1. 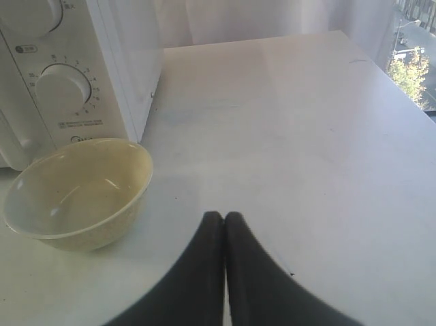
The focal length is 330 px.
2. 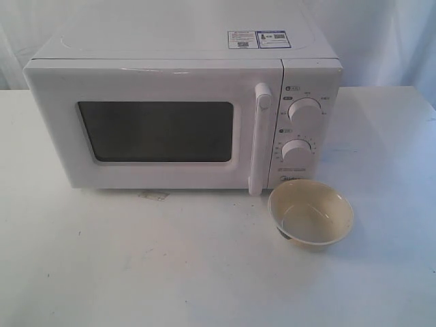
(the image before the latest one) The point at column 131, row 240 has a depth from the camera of 32 cm.
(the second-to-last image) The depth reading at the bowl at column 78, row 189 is 36 cm.
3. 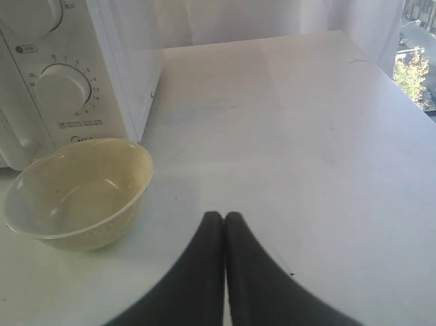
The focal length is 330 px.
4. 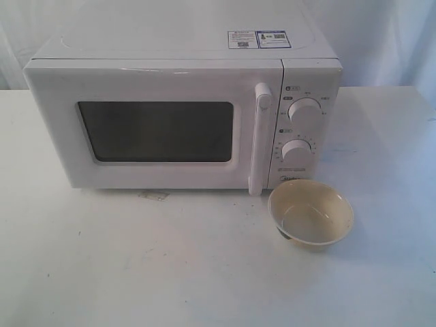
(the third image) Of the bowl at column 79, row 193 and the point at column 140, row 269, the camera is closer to the point at column 140, row 269.
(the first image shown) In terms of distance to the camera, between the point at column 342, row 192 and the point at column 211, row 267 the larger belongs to the point at column 342, row 192.
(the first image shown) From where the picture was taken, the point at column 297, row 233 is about 31 cm away.
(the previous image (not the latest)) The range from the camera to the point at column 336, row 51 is 64 cm.
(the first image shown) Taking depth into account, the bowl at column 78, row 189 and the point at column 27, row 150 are 7 cm apart.
